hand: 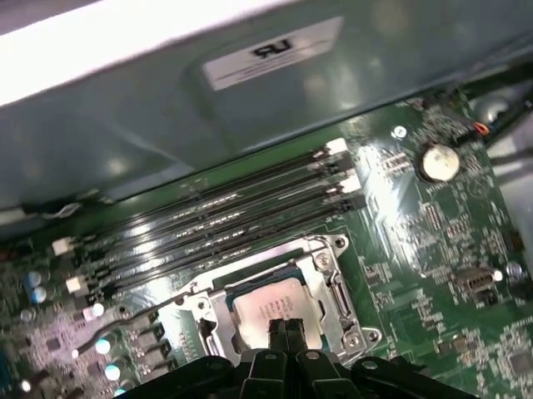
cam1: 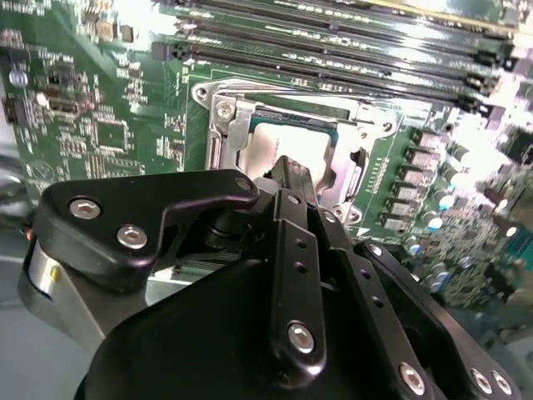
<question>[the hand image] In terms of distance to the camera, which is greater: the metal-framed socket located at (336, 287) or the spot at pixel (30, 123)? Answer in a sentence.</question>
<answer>Of the metal-framed socket located at (336, 287) and the spot at pixel (30, 123), the more distant from the viewpoint is the metal-framed socket located at (336, 287).</answer>
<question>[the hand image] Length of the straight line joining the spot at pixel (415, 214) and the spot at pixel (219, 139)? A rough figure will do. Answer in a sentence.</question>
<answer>The 3D distance between the spot at pixel (415, 214) and the spot at pixel (219, 139) comes to 5 inches.</answer>
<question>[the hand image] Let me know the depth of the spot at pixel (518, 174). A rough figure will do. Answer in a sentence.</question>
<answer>The scene depth at the spot at pixel (518, 174) is 8 inches.</answer>
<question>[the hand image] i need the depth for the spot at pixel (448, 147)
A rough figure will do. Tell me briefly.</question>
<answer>The depth of the spot at pixel (448, 147) is 7 inches.</answer>
